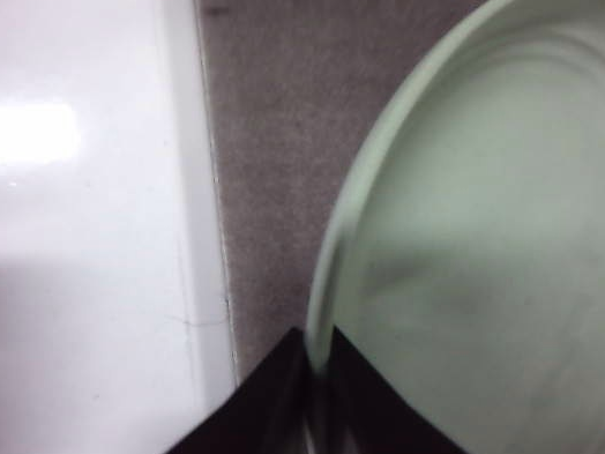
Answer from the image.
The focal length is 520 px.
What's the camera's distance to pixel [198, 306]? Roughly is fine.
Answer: 22 cm
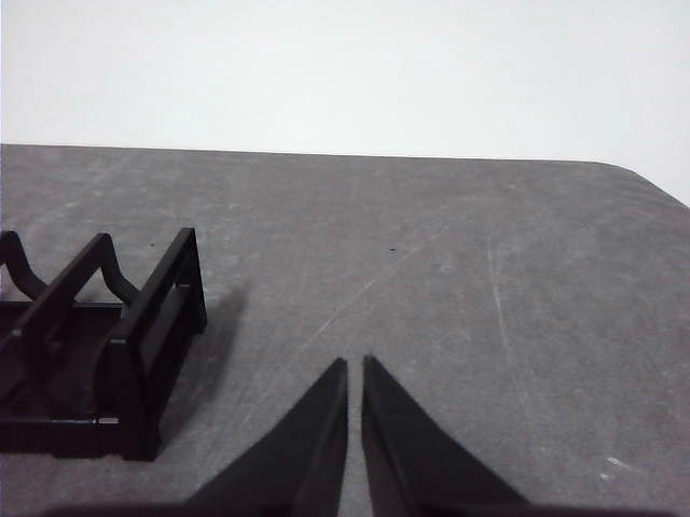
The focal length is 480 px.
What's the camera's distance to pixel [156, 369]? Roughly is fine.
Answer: 26 cm
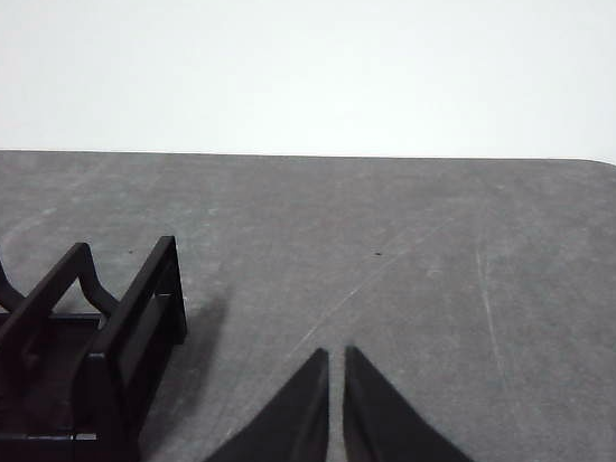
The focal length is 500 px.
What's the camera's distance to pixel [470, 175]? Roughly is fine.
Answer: 67 cm
